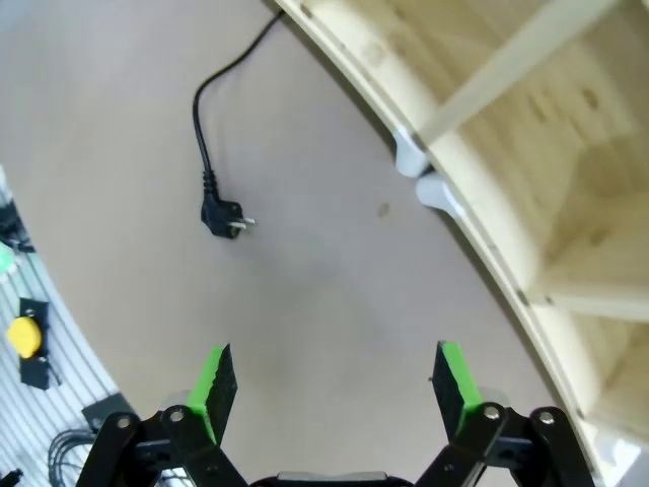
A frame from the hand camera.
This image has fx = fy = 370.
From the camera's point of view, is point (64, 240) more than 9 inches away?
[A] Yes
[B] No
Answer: [A] Yes
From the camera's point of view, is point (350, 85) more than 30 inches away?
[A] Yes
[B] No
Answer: [B] No
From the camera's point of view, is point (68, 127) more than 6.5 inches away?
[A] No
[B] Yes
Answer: [B] Yes
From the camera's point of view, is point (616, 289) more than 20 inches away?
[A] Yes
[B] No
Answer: [B] No
